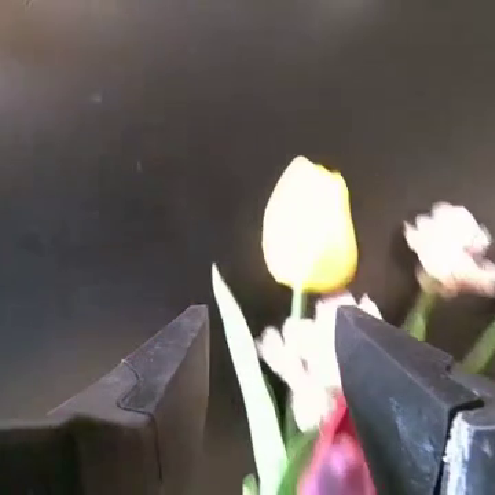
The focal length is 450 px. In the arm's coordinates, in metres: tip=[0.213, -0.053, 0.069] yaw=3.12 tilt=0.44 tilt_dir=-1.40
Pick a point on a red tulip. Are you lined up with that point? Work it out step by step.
Red tulip: at (340, 461)
Where the gripper would land: (281, 304)
Error right in the image ≈ 0.020 m
Error up in the image ≈ -0.054 m
Image right, in the arm's axes = (cos(yaw), sin(yaw)) = (cos(3.12), sin(3.12)) = (-1.000, 0.022)
Image up, in the arm's axes = (-sin(yaw), cos(yaw)) = (-0.022, -1.000)
Move = error right × image right + error up × image up = 0.020 × (-1.000, 0.022) + (-0.054) × (-0.022, -1.000) = (-0.019, 0.054) m
Target = tip + move = (0.213, -0.053) + (-0.019, 0.054) = (0.194, 0.001) m
Distance to move = √((-0.019)² + 0.054²) = 0.057 m
Lined up (within 0.02 m)? 0.057 ≥ 0.02, so no
